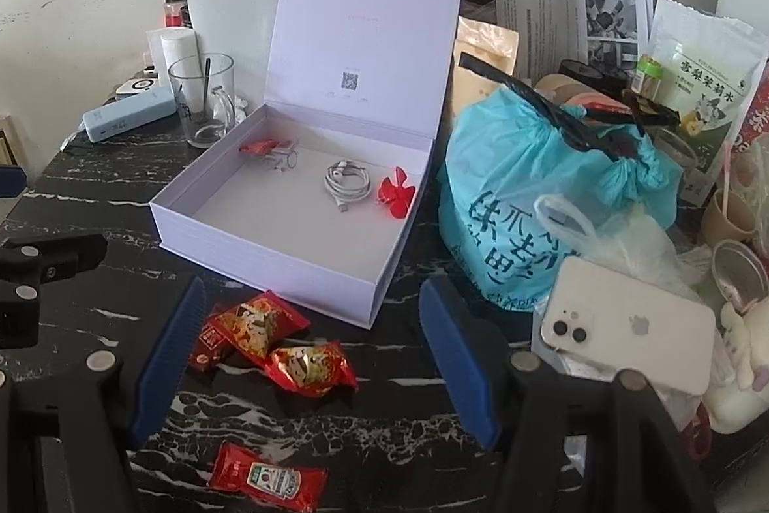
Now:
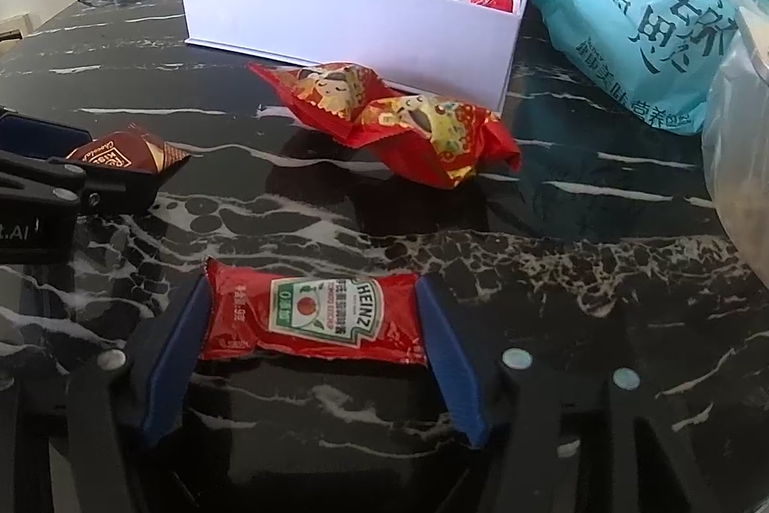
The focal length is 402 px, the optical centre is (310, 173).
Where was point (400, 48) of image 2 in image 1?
[303, 287]
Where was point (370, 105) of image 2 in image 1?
[275, 351]
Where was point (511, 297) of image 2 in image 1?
[347, 453]
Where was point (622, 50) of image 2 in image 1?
[477, 265]
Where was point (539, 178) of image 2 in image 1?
[386, 375]
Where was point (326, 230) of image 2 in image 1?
[253, 416]
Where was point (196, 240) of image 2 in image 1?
[187, 419]
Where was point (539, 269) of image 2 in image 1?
[367, 438]
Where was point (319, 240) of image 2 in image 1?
[250, 421]
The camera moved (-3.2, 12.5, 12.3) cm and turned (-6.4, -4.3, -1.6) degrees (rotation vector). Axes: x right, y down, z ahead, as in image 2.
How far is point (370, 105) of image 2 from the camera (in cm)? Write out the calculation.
Match in image 1: (275, 351)
Lens distortion: too large to triangulate
Estimated depth ≈ 15.8 cm
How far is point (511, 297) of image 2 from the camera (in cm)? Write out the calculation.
Match in image 1: (347, 453)
Lens distortion: too large to triangulate
Estimated depth ≈ 12.4 cm
